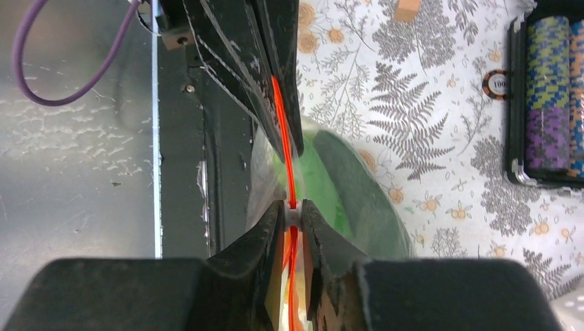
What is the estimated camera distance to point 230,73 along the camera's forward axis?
16.9 cm

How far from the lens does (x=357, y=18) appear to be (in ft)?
1.282

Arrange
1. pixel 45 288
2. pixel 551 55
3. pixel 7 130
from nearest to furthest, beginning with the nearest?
pixel 45 288
pixel 551 55
pixel 7 130

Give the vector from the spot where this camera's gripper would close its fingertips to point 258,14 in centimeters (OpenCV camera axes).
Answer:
(-1.5, -8.5, -2.2)

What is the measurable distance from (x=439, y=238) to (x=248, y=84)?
0.311 meters

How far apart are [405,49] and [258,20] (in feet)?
1.023

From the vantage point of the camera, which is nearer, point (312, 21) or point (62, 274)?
point (62, 274)

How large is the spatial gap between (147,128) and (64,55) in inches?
6.45

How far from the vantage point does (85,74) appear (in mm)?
399

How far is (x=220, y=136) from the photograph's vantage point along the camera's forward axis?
0.378 m

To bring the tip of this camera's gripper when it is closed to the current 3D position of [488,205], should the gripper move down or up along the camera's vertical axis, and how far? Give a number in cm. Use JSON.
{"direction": "down", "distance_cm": 2.6}

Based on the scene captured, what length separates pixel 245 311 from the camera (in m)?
0.056

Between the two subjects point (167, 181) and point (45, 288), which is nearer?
point (45, 288)

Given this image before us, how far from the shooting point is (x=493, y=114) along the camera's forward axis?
0.366 m

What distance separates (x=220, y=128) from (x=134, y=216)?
0.504 feet

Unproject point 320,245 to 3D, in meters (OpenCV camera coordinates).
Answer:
(0.008, 0.022, 0.087)

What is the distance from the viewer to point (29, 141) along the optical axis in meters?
0.391

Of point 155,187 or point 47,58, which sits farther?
point 47,58

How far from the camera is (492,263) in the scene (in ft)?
0.110

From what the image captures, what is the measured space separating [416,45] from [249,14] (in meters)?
0.329

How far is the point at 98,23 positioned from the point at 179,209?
28.6cm

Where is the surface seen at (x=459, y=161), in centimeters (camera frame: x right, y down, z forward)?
(20.0, -0.9, 36.1)

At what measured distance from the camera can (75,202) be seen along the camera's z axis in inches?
14.86

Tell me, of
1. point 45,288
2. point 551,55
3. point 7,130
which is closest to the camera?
point 45,288

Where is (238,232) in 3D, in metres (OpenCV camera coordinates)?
(-0.068, 0.078, 0.363)

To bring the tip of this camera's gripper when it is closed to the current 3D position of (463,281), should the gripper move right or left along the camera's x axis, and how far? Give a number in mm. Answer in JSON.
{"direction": "right", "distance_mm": 19}

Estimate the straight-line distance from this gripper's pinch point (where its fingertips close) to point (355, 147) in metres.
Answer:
0.236
